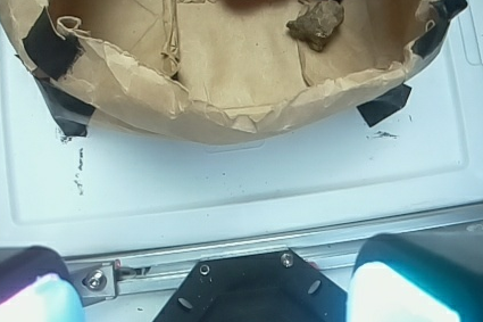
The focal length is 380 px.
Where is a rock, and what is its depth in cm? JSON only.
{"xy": [316, 24], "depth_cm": 26.6}
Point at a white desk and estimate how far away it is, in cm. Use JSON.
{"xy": [231, 183], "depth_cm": 28.4}
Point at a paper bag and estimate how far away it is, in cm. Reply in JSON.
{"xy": [198, 102], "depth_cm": 15.7}
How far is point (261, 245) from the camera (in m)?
0.276
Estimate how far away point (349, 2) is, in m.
0.287
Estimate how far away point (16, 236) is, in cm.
28.8
